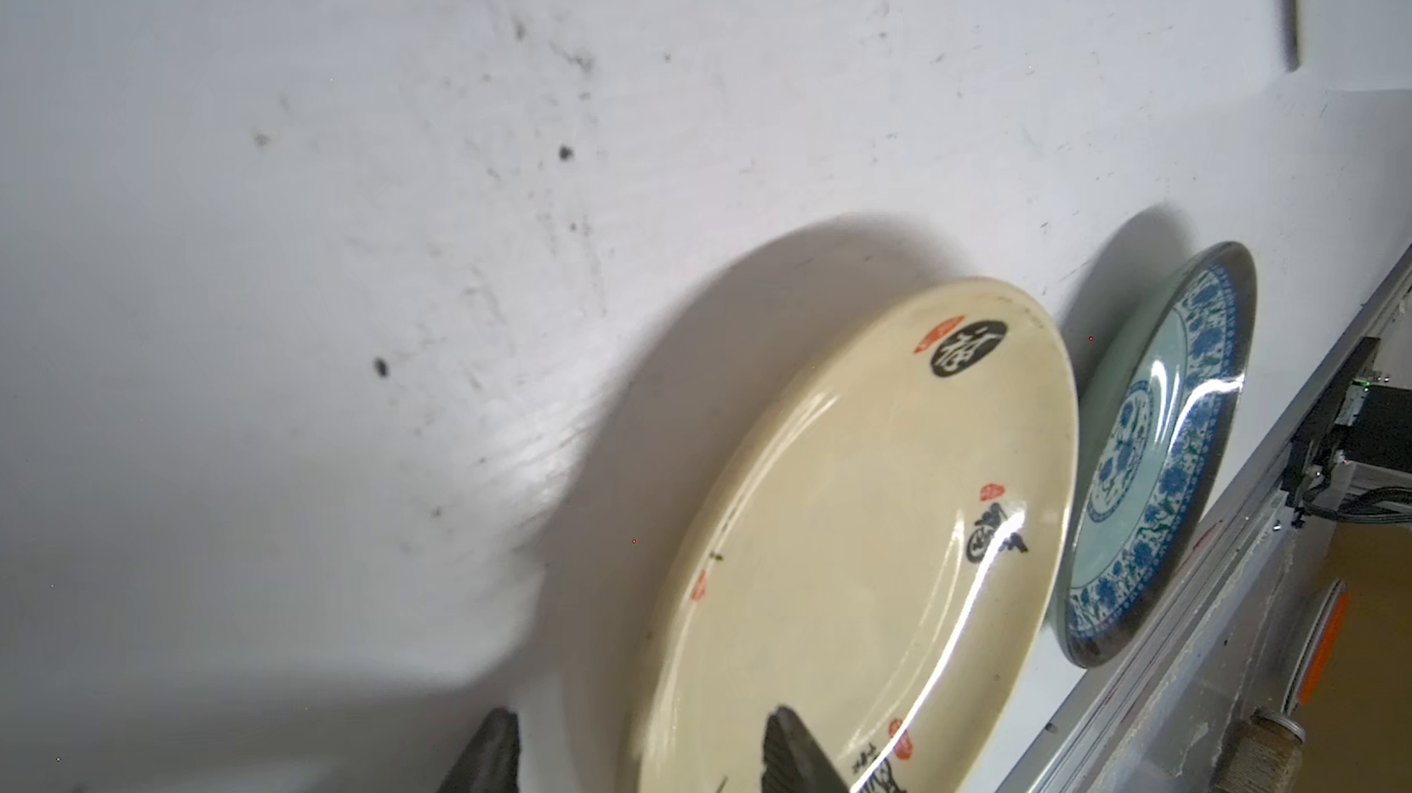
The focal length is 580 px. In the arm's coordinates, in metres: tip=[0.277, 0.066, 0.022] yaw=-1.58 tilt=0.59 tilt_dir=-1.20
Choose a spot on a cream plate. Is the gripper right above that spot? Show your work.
Cream plate: at (856, 591)
Where the gripper would land: (634, 739)
Error right in the picture: about 0.073 m
Error up in the picture: about -0.005 m, ignoring height (the point only appears above the landing spot because of the viewpoint)
Picture right, in the arm's axes = (cos(yaw), sin(yaw)) = (cos(-1.58), sin(-1.58)) = (-0.009, -1.000)
Picture up, in the arm's axes = (-sin(yaw), cos(yaw)) = (1.000, -0.009)
Move = error right * picture right + error up * picture up = 0.073 * (-0.009, -1.000) + (-0.005) * (1.000, -0.009) = (-0.006, -0.073) m
New position = tip + move = (0.277, 0.066) + (-0.006, -0.073) = (0.271, -0.007) m
Distance to move = sqrt((-0.006)^2 + (-0.073)^2) = 0.073 m
Lined up (within 0.02 m)? 0.073 >= 0.02, so no
